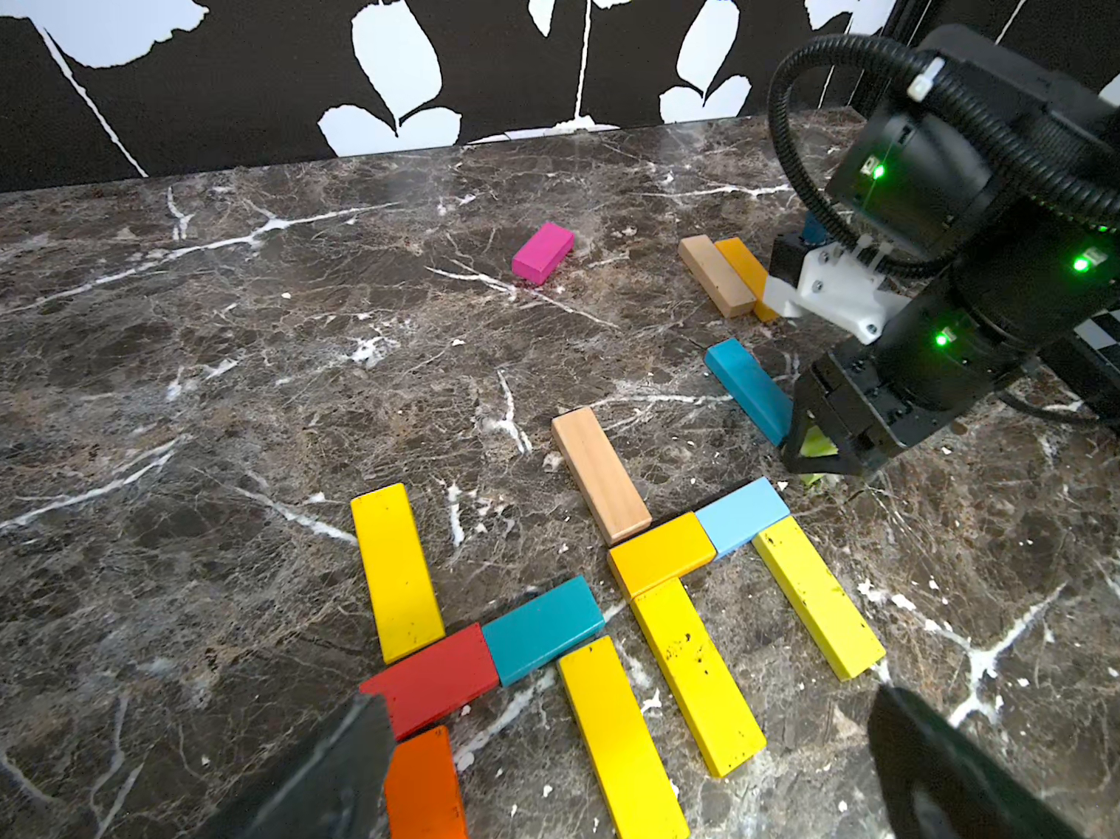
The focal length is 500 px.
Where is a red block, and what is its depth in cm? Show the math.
Location: (431, 680)
Edge pixels: (417, 653), (448, 713)
Size in the image = sqrt((448 - 417)^2 + (713 - 653)^2) = 68 px
Real size ≈ 3.1 cm
Depth = focal length * real size / size in the image = 500 * 3.1 / 68 = 22.8 cm
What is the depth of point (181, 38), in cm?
40.5
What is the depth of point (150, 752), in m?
0.22
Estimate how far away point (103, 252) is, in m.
0.38
